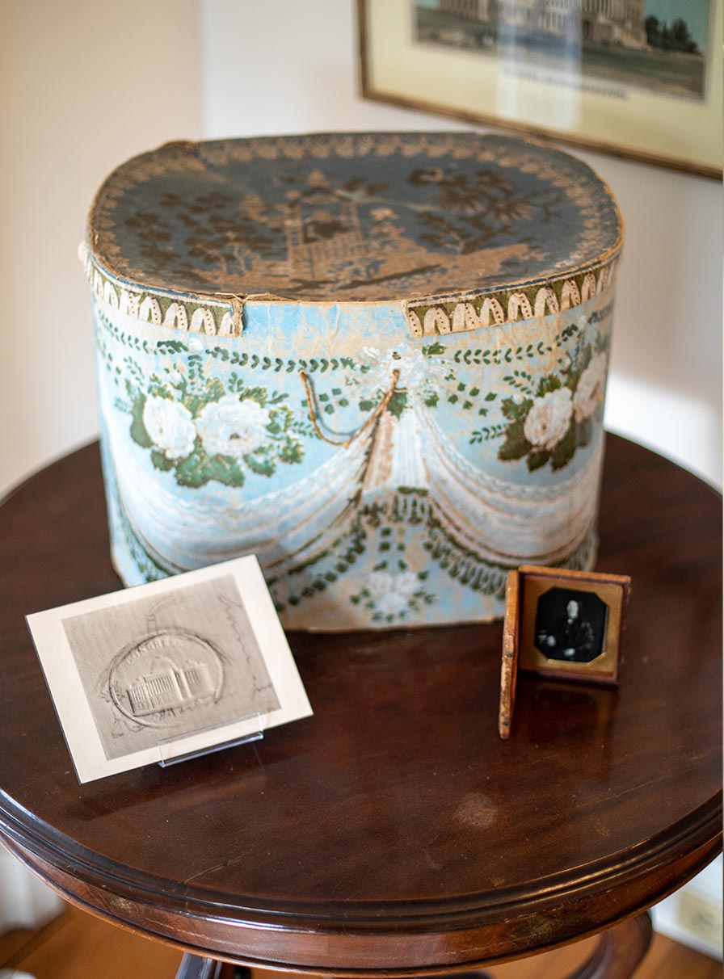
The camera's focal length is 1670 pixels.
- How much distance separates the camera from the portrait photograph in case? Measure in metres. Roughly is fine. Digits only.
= 1.3
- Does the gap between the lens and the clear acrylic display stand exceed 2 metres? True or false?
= false
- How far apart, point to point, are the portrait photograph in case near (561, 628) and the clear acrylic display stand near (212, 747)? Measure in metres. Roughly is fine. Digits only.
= 0.3
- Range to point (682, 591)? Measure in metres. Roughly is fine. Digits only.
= 1.4
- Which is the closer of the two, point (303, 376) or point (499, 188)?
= point (303, 376)
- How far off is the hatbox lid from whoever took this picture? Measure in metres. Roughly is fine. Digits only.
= 1.4
